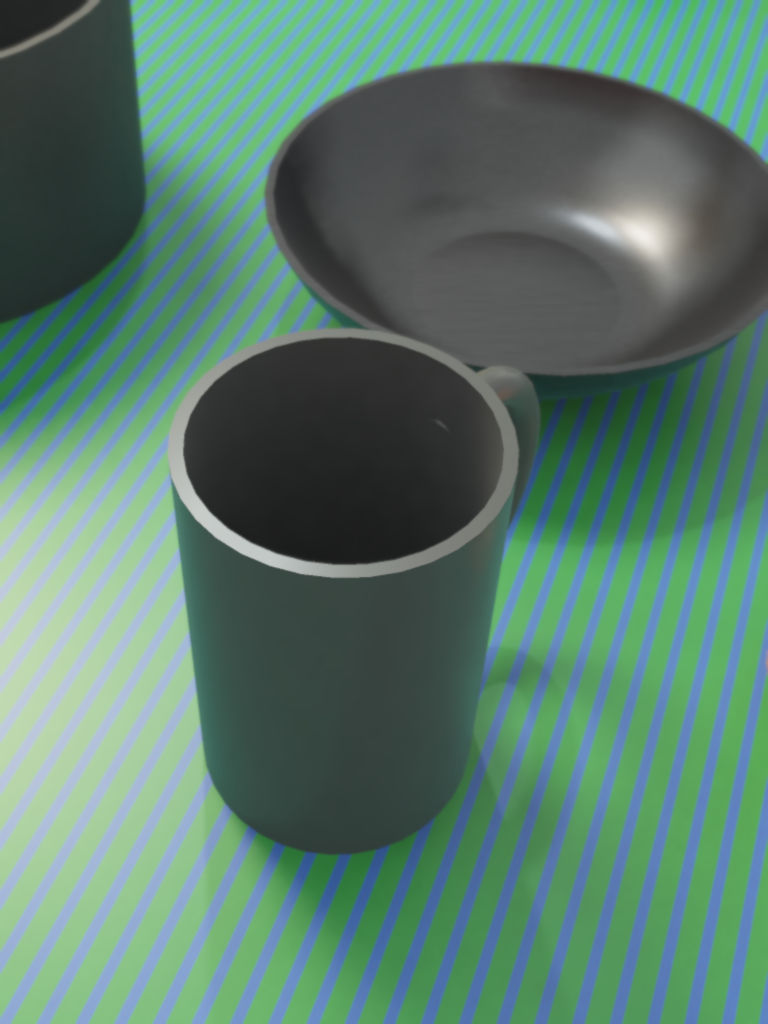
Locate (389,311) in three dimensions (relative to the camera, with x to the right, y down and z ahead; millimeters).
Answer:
(2, -70, 450)

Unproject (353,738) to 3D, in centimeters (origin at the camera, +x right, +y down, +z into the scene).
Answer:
(-0.7, 4.9, 27.8)

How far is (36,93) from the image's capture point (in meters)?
0.396

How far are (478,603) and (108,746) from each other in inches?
4.80

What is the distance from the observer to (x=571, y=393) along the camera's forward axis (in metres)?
0.389

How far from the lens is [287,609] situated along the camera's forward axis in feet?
0.806

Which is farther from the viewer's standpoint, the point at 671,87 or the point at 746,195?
the point at 671,87

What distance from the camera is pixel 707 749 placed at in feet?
1.121

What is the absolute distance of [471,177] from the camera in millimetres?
493

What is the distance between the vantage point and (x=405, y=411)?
294 mm

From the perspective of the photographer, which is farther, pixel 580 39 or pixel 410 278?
pixel 580 39

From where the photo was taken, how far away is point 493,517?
0.248m

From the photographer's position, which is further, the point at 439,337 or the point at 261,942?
the point at 439,337

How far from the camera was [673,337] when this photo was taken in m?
0.436

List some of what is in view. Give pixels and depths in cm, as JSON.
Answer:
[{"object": "bowl", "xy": [527, 221], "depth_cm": 48.9}]

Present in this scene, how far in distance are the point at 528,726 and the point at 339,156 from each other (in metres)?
0.230

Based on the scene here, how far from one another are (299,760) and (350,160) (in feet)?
0.858

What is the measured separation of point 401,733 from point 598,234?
26.5cm
